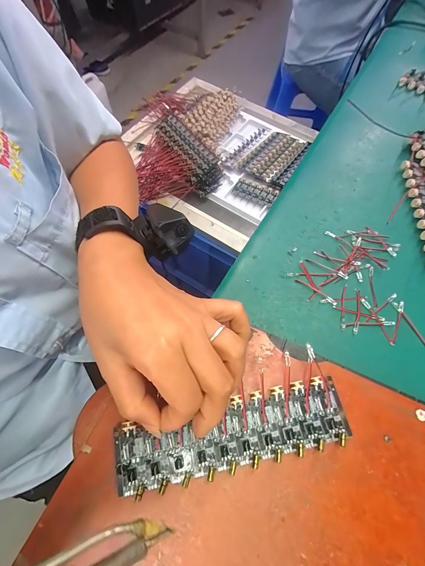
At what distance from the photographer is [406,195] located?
0.319 meters

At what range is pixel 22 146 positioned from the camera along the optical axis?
0.198 meters

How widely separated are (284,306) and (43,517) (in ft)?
0.797

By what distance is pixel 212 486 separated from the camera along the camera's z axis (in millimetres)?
173

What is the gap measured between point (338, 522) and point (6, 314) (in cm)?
26.9

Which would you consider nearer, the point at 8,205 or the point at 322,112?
the point at 8,205

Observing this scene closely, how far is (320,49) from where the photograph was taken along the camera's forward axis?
0.790 metres

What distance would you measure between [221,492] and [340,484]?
81 mm

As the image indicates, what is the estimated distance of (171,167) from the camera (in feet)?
1.788

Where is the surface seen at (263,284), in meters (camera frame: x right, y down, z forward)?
(0.055, 0.001, 0.276)

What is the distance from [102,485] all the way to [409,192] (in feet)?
1.394

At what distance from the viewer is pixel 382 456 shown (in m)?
0.182

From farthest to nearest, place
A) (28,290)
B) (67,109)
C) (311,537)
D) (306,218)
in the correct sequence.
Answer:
(306,218) > (67,109) > (28,290) > (311,537)

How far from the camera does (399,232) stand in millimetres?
300

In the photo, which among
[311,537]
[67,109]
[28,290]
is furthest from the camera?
[67,109]

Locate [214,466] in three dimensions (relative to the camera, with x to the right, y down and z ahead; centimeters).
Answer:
(0.2, 12.5, 17.5)

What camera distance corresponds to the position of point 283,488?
17.2cm

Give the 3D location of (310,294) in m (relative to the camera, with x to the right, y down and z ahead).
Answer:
(0.103, 0.012, 0.272)

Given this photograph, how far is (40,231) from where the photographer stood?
0.193 meters

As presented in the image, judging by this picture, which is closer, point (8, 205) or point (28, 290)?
point (8, 205)

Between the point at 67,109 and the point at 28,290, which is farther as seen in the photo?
the point at 67,109

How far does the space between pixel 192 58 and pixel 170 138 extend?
4.878ft

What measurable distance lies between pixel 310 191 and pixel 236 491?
32.0 cm
